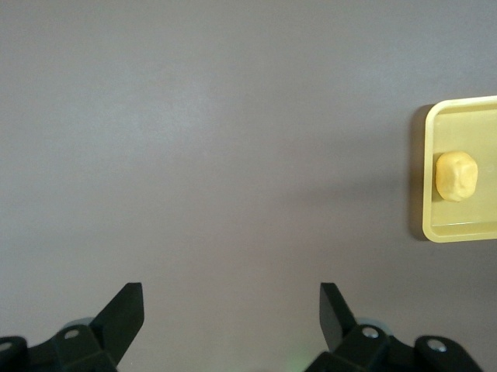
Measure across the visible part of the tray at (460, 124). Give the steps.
Actual size ≈ 25.9 cm
Opposite edges: (459, 99), (459, 240)
Size in pixels = 240 − 99 = 141 px
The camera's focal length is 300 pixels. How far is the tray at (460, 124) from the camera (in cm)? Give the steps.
Depth = focal length × actual size / size in pixels = 300 × 25.9 / 141 = 55.1 cm
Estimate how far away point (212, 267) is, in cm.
61.9
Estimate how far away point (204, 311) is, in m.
0.64
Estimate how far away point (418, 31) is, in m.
0.52
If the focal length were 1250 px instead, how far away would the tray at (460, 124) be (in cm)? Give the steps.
Depth = focal length × actual size / size in pixels = 1250 × 25.9 / 141 = 229.6 cm
